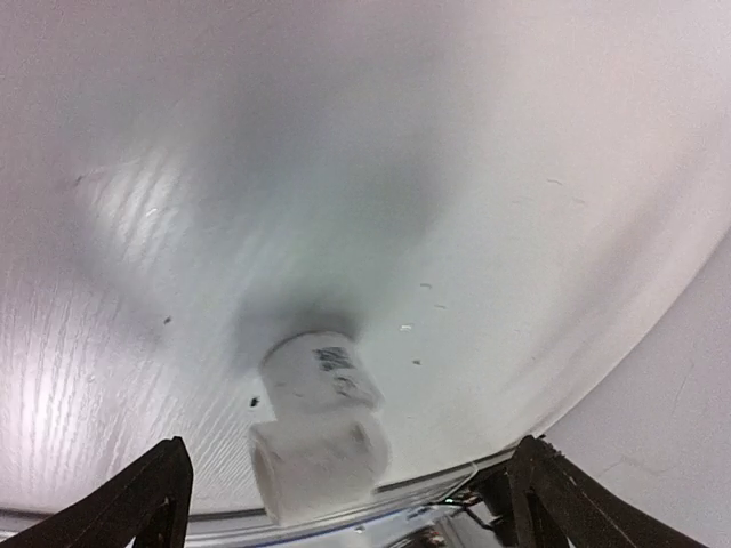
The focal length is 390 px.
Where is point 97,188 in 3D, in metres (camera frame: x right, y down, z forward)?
(-0.056, -0.017, 0.070)

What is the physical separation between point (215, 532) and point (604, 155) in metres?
0.33

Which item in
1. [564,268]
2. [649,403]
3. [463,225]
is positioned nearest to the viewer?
[463,225]

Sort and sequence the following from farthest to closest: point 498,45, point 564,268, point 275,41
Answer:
point 564,268 → point 498,45 → point 275,41

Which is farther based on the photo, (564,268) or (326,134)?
(564,268)

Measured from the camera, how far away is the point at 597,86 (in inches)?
4.47

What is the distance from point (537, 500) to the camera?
0.08 meters

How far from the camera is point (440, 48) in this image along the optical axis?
0.08 meters

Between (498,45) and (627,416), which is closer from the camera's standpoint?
(498,45)

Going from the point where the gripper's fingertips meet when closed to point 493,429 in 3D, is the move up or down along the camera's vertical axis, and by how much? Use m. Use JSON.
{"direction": "down", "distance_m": 0.126}

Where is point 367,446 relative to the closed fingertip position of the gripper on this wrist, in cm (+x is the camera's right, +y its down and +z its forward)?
(0.3, 0.3, 1.6)

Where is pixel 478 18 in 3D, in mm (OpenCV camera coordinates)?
(31, -63, 81)

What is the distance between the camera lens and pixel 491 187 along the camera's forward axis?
0.12 metres

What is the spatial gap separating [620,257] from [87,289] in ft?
0.96

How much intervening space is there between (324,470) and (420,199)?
3.34 inches

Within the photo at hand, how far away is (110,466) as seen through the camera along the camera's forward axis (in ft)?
0.45

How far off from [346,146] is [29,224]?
78mm

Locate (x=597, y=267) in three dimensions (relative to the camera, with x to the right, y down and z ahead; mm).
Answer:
(156, 0, 218)

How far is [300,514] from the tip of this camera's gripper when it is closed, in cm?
2.8

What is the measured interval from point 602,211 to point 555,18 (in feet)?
0.38

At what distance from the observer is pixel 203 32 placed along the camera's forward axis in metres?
0.06

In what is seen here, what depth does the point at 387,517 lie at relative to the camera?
1.394 ft

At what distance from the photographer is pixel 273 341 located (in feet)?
0.42

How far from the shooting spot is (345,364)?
127 mm

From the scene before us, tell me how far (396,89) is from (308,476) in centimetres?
10.6

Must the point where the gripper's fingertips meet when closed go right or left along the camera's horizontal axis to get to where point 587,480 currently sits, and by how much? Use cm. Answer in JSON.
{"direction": "right", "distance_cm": 5.1}
